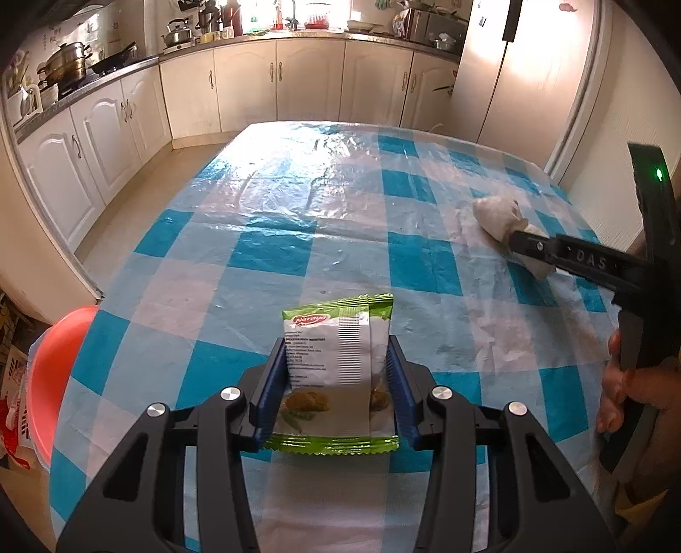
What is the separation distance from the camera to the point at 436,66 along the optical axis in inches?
44.30

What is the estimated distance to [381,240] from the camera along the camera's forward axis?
0.201m

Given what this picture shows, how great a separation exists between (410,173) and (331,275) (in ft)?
0.610

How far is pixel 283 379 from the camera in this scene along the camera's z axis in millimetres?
104

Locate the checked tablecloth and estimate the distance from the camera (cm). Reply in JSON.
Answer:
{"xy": [273, 255], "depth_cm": 18.2}

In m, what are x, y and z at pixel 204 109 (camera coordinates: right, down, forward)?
(-0.906, -1.152, 1.347)

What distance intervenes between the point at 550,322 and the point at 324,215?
21.7cm

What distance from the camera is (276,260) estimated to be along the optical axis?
0.589 ft

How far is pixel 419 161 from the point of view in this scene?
30.8 centimetres

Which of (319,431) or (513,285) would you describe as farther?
(513,285)

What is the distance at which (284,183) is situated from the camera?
0.797ft

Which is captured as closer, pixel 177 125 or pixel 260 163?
pixel 260 163

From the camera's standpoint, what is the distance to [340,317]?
122 mm

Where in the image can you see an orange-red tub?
(51, 383)

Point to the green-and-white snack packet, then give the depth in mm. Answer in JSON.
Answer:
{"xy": [339, 353], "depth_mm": 111}

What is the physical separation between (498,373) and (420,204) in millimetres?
172

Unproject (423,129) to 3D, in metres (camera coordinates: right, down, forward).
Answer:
(0.592, -1.016, 1.510)

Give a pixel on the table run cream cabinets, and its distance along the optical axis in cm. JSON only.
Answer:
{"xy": [307, 81], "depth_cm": 126.8}

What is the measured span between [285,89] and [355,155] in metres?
1.480

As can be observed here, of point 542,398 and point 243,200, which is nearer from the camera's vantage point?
point 542,398

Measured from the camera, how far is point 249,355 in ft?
0.439
